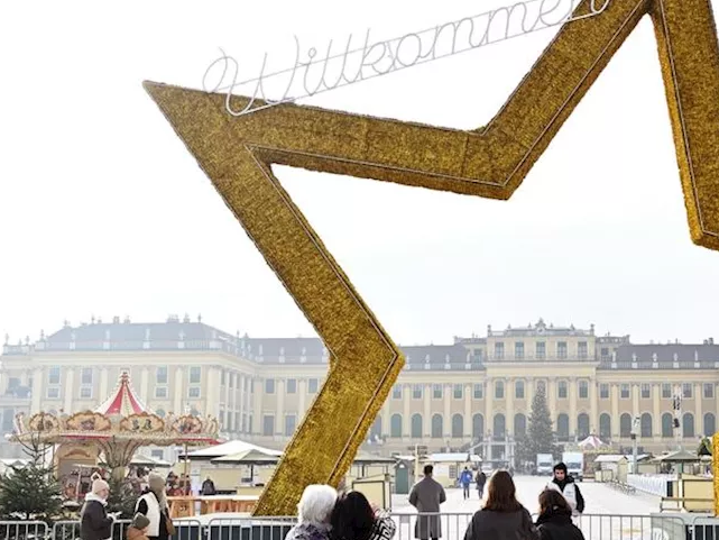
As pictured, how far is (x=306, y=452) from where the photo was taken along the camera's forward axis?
10003 mm

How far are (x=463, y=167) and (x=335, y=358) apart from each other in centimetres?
242

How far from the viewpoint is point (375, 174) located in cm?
1031

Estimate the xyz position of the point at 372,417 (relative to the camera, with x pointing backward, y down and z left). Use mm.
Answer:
(-9982, 1536, -146)

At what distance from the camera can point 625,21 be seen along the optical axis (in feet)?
32.7

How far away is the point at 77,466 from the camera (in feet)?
94.4

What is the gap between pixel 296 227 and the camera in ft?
33.8

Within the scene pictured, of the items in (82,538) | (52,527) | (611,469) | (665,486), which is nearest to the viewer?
(82,538)

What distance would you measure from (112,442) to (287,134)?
17.5 meters

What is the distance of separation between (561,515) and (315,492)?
1.92m

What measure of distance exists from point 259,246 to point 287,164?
3.10ft

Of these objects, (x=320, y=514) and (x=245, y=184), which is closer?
(x=320, y=514)

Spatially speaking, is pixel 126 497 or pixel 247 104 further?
pixel 126 497

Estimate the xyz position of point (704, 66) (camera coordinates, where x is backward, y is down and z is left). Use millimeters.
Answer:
(-9851, -2180, -3675)

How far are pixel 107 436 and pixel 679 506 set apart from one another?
14188 millimetres

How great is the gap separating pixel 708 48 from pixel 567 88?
158 centimetres

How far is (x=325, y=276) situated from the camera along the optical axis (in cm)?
1026

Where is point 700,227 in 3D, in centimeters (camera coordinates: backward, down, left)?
(-952, -45, -352)

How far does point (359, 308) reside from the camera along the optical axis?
10.2 metres

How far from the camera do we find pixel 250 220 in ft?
33.8

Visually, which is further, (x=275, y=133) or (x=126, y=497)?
(x=126, y=497)

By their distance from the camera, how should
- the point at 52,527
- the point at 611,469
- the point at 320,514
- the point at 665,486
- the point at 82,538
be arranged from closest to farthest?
1. the point at 320,514
2. the point at 82,538
3. the point at 52,527
4. the point at 665,486
5. the point at 611,469

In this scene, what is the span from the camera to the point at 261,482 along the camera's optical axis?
3327 cm
